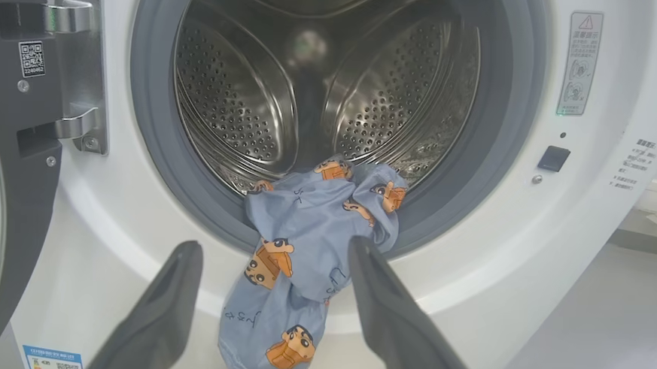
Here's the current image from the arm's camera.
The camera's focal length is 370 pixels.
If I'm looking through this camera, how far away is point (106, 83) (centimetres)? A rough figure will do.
27 centimetres
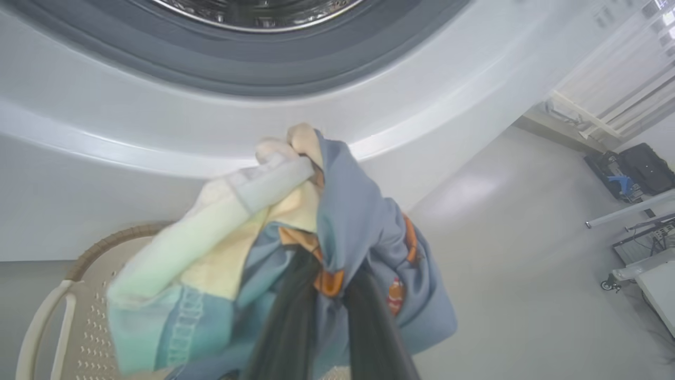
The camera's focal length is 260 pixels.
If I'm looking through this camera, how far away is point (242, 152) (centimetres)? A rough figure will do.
25 centimetres
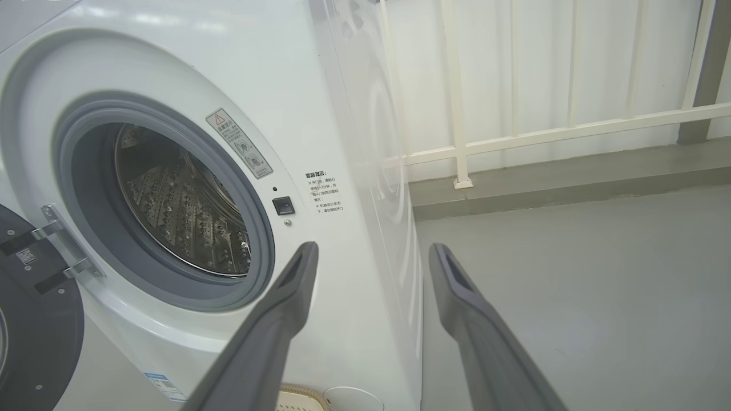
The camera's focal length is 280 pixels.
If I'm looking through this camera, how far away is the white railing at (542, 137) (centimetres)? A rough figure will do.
108 centimetres
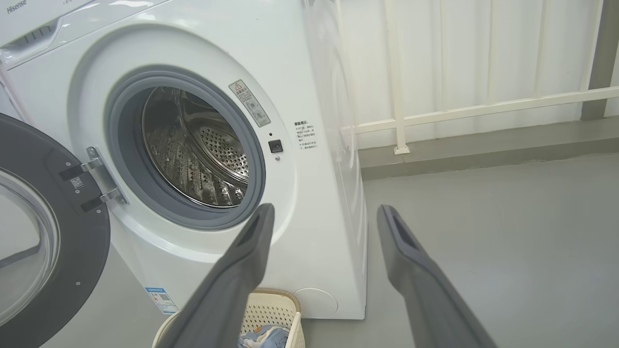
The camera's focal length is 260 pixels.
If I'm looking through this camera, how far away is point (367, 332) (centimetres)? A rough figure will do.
57 centimetres
